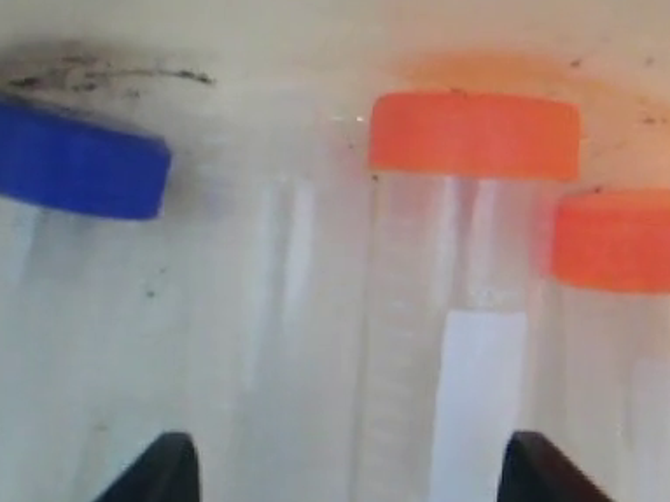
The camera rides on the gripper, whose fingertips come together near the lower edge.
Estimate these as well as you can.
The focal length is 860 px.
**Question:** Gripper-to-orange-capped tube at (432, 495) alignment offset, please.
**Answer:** Adjust 1.5 cm right and 2.5 cm down.

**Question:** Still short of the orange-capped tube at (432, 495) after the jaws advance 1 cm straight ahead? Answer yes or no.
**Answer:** yes

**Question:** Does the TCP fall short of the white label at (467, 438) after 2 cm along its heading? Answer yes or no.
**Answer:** yes

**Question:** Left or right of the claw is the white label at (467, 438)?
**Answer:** Pretty sure it's right.

